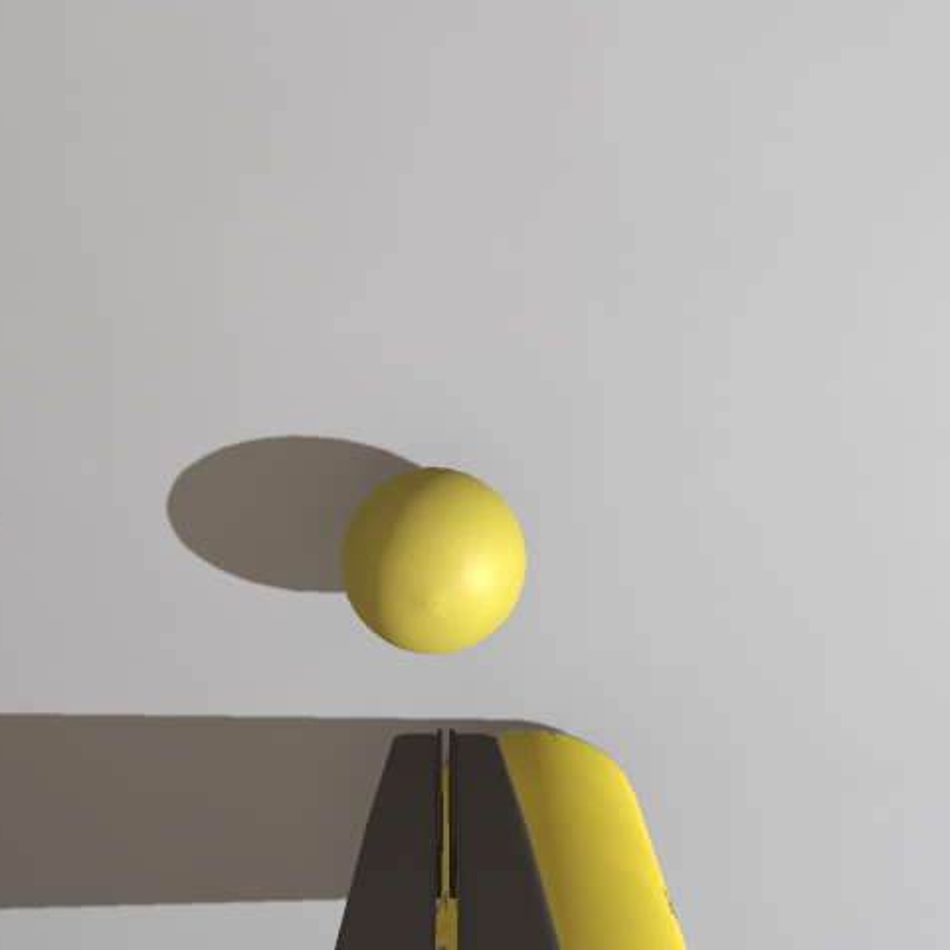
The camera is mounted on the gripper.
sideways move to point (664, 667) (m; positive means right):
0.06
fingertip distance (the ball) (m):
0.04
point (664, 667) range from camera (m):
0.20
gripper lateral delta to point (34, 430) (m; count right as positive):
-0.10
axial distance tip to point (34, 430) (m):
0.08
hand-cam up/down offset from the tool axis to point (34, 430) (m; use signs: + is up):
0.03
